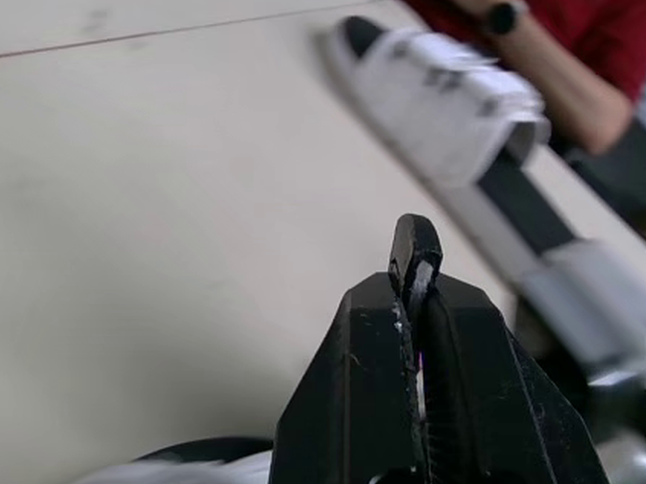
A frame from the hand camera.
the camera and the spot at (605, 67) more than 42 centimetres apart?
yes
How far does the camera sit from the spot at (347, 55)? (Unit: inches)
16.4 inches
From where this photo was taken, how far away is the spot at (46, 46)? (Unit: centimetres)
27.7 centimetres
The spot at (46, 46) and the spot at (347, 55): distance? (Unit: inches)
8.0 inches
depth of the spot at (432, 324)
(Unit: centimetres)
8.1 centimetres
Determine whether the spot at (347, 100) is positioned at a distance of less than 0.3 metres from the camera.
no
